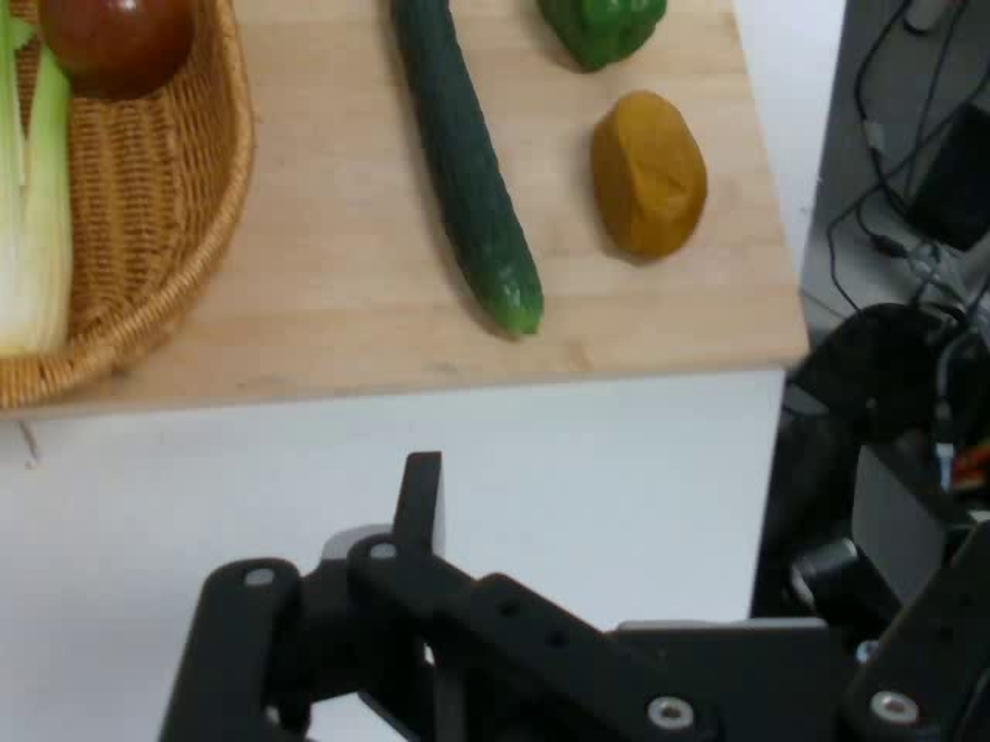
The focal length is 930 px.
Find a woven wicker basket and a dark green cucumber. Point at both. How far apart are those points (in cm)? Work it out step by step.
Woven wicker basket: pixel (160, 161), depth ≈ 52.6 cm
Dark green cucumber: pixel (483, 224), depth ≈ 50.4 cm
Gap in the image plane ≈ 18.4 cm
Depth gap = 52.6 - 50.4 = 2.2 cm
Total distance = sqrt(gap in the image plane^2 + depth gap^2) = sqrt(18.4^2 + 2.2^2) = 18.5 cm
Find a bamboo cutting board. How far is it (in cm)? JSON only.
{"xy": [337, 294], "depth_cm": 51.8}
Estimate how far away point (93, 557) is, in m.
0.462
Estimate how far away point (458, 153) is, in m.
0.516
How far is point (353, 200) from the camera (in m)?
0.538
